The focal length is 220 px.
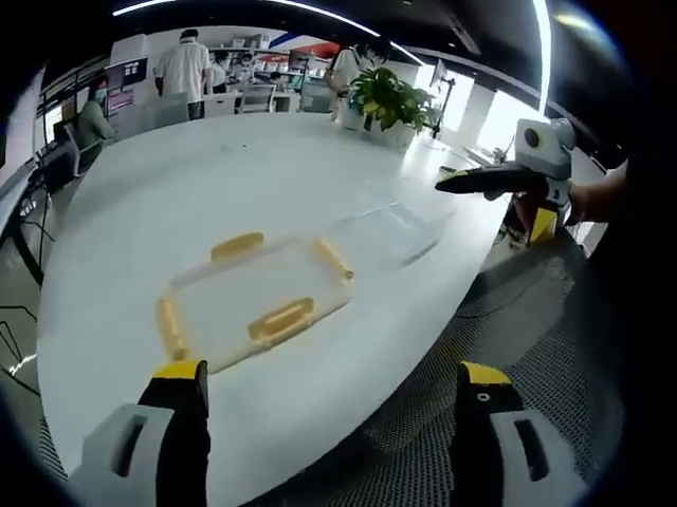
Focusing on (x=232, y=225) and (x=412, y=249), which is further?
(x=412, y=249)

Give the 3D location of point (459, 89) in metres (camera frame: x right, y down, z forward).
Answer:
(3.204, -4.436, 3.756)

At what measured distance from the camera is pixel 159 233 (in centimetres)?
23.6

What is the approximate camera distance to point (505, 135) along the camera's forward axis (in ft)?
11.295

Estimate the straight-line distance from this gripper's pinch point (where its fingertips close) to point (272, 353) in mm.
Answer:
76

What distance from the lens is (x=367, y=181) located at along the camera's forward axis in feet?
1.544

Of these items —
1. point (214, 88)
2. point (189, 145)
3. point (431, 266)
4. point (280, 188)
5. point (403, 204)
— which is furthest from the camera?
point (214, 88)

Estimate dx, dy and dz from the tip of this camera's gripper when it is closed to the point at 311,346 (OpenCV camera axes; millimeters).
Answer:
(-18, 24, 63)

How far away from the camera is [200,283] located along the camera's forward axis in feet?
0.668

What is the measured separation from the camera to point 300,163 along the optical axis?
47.3cm

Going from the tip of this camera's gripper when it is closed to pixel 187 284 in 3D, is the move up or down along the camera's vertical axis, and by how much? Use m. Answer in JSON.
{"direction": "up", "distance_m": 0.027}

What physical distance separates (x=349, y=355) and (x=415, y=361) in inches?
2.67

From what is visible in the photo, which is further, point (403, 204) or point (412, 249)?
point (403, 204)

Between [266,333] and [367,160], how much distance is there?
0.572m

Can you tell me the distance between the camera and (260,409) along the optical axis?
0.138 meters

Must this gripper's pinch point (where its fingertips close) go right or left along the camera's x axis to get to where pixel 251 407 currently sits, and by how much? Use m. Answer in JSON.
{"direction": "left", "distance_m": 0.062}

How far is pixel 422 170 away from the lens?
0.669 m

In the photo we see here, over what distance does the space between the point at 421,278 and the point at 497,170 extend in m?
0.179

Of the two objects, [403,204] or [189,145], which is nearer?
[403,204]

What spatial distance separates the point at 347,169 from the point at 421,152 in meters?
0.642

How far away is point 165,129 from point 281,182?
0.794 meters

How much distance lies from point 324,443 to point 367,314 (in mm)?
134

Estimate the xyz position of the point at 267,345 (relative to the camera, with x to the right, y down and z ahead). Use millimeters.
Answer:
(-56, 69, 171)

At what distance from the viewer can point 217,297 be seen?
0.198m

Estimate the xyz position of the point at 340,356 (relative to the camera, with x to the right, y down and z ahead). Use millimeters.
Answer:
(5, 84, 186)

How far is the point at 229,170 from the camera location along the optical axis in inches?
15.39

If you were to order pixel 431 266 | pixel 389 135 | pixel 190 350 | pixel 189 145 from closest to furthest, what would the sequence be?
pixel 190 350 → pixel 431 266 → pixel 189 145 → pixel 389 135
